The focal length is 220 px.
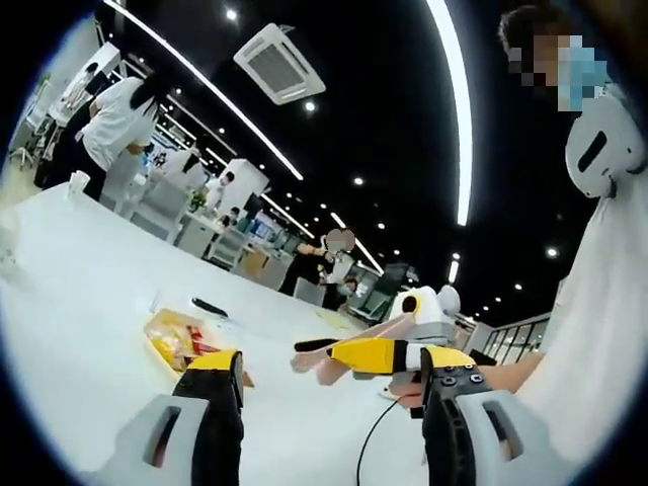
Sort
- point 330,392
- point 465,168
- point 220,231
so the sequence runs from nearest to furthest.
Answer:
point 330,392
point 465,168
point 220,231

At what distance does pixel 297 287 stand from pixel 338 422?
1329 mm

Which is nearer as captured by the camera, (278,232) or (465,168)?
(465,168)

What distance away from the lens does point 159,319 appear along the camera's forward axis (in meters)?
0.302

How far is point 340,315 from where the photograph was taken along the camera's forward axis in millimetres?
2092

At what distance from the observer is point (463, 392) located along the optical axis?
0.060 meters

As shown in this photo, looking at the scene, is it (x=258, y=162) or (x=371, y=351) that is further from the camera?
(x=258, y=162)

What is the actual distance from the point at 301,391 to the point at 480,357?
11.782 feet

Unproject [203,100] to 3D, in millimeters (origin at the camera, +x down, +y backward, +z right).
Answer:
(-3485, -3413, -2890)

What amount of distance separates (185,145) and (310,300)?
5.765 m

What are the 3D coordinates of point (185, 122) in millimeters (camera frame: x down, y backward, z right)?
(-3624, -4204, -3980)

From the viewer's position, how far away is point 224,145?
4804mm

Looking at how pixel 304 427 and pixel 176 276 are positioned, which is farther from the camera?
pixel 176 276

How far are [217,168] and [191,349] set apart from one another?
6162 millimetres

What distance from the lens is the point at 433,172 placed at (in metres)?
2.537

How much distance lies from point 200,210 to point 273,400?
3.151 meters

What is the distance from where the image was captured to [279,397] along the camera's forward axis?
36.2 cm

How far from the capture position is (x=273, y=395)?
35.7cm

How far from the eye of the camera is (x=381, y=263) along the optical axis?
18.309 ft

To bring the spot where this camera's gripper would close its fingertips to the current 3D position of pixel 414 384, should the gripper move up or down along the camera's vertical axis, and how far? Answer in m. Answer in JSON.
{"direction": "down", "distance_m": 0.094}

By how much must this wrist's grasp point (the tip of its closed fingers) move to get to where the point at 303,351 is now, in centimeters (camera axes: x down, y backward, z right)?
(3.1, -3.7, -1.8)

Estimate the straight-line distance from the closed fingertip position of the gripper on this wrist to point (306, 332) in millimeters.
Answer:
866

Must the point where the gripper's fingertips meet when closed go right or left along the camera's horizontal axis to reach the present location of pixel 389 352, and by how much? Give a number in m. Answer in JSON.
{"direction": "right", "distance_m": 0.047}

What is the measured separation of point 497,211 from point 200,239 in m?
4.030

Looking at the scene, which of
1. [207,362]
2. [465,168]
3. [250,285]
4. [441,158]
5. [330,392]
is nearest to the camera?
[207,362]

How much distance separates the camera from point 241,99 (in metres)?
2.814

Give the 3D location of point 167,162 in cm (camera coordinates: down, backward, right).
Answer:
(-82.8, -145.7, -149.3)
